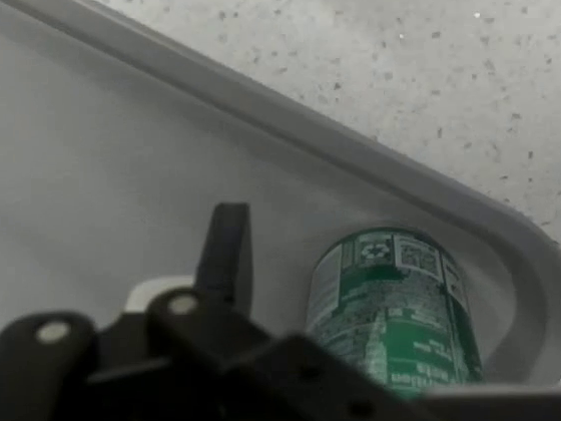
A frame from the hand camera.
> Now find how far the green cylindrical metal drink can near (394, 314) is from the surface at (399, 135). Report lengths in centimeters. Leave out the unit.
6.8
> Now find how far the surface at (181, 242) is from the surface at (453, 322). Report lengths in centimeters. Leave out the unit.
11.0
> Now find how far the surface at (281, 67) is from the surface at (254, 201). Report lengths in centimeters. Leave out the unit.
5.2
